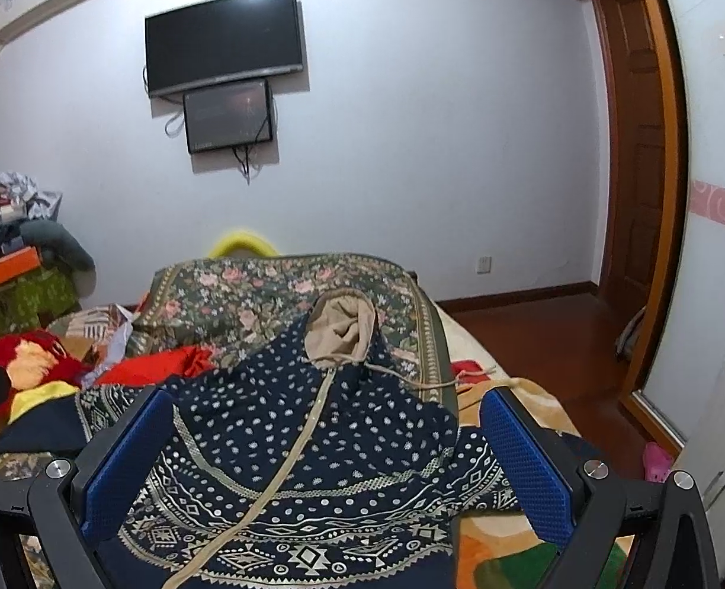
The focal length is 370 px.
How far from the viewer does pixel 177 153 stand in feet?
4.824

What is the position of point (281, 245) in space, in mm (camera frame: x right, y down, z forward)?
(-392, -240, 1725)

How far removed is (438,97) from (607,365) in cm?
147.7

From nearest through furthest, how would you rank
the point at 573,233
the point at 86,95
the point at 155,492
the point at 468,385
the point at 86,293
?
the point at 155,492
the point at 468,385
the point at 86,95
the point at 86,293
the point at 573,233

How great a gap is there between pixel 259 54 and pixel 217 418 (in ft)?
4.928

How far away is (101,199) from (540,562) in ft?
6.789

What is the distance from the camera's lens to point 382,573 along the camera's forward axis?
0.224 metres

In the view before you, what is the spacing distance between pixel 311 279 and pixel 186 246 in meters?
1.016

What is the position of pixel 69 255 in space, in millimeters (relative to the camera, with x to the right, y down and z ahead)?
(-1478, -193, 1403)

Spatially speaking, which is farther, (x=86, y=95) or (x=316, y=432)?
(x=86, y=95)

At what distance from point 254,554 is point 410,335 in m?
0.596

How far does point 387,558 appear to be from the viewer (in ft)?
0.789

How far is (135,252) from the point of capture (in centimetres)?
160.4

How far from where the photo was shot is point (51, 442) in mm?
388

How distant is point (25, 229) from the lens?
114.0 centimetres

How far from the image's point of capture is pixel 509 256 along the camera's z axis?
6.352 feet

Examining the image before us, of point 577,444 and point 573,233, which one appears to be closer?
point 577,444

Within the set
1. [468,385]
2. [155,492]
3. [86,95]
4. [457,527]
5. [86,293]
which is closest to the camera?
[457,527]

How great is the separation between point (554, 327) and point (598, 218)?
2.698 ft

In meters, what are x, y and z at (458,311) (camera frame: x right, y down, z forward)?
(0.532, 0.093, 1.964)

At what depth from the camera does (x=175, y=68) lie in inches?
49.28

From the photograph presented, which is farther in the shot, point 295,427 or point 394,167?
point 394,167

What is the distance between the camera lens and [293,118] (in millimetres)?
1504
